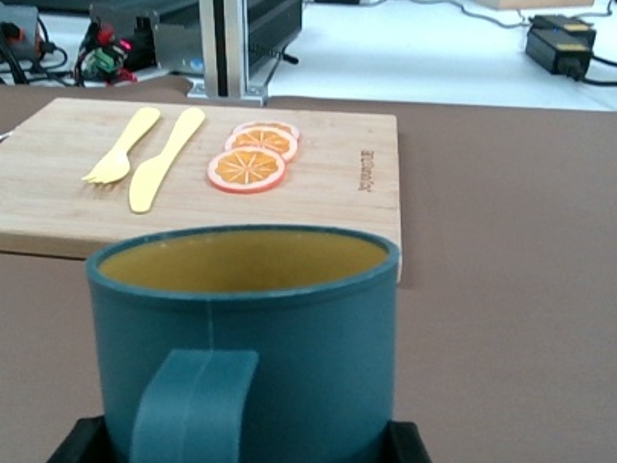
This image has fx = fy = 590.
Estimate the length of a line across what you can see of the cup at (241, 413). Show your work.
True size ≈ 6.7 cm
Edges: (104, 413), (390, 413)
Size in pixels = 390 − 104 = 286 px
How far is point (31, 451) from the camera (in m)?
0.250
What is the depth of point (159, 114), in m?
0.522
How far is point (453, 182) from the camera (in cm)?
46.3
